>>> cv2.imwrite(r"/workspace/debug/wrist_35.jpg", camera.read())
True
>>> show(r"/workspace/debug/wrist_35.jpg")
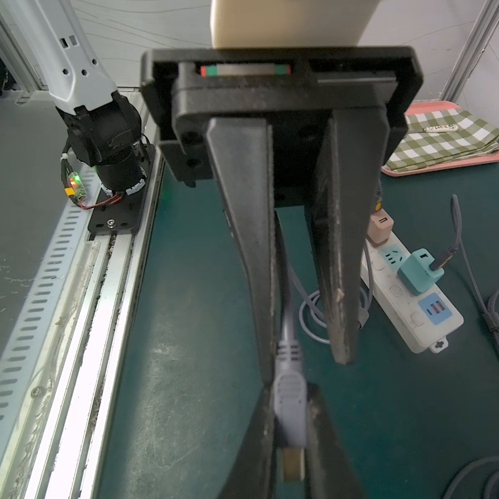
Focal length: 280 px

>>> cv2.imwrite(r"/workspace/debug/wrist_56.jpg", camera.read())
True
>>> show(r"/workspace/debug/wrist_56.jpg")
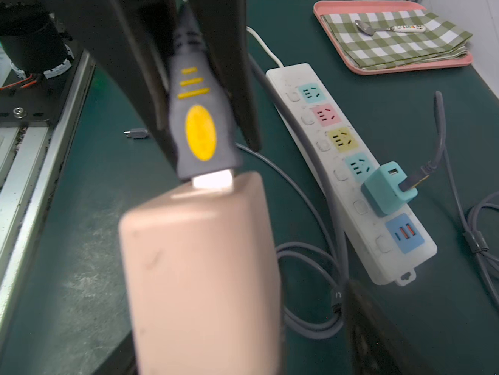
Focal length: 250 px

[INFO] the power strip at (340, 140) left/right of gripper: right
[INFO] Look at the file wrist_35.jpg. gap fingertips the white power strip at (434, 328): 0.337 meters
